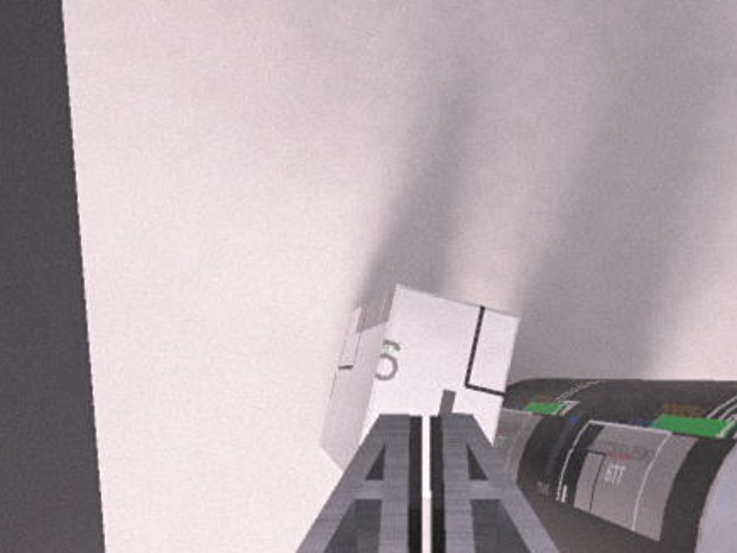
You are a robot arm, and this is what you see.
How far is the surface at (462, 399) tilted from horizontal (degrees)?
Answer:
0°
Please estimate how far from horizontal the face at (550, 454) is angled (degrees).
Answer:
90°
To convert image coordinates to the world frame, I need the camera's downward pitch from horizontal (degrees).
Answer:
79°
